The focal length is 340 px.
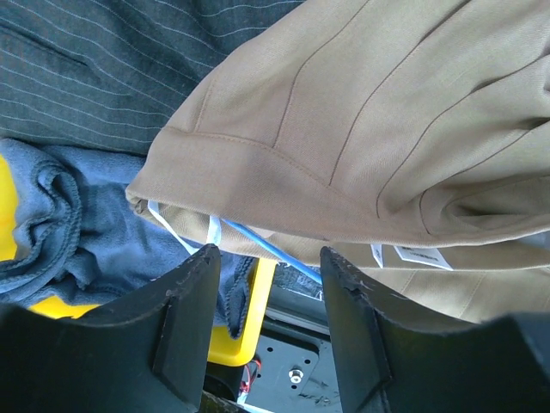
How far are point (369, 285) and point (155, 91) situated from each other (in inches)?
7.27

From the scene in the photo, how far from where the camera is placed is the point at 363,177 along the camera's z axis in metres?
0.20

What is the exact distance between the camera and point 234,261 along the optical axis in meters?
0.27

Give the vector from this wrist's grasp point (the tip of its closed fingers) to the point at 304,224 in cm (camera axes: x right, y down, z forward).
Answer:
(1.5, -1.2, 0.3)

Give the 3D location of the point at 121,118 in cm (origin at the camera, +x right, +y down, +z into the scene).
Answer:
(-10.6, -6.3, 22.9)

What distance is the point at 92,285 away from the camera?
11.56 inches

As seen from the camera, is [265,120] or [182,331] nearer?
[182,331]

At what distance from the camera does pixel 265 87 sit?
0.535 feet

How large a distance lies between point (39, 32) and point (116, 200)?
0.12 meters

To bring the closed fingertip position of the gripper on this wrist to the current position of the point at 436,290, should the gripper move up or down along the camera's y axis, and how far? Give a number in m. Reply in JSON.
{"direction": "down", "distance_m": 0.044}

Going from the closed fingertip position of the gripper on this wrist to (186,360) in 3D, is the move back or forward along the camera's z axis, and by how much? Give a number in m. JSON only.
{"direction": "back", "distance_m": 0.057}

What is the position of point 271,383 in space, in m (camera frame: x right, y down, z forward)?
(-0.006, 0.189, 0.363)

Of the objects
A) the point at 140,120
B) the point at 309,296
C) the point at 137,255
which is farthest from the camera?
the point at 309,296

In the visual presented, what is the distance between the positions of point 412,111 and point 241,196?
0.390 ft

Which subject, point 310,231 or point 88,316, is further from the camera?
point 310,231

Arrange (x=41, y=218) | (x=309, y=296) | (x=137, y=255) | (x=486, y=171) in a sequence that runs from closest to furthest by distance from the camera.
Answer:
(x=486, y=171) < (x=41, y=218) < (x=137, y=255) < (x=309, y=296)

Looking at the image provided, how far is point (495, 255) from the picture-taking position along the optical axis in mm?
192

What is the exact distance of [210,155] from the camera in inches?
5.97

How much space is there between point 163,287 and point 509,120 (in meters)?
0.21

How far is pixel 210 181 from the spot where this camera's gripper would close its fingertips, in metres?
0.04

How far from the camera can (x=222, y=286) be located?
0.29m

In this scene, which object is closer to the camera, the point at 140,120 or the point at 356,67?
the point at 356,67

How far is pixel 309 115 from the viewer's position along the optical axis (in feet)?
0.57

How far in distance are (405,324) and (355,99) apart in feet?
0.50

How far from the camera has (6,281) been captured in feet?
0.82

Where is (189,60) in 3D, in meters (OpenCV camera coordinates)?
(-0.049, -0.083, 0.187)

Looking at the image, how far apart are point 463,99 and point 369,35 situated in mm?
70
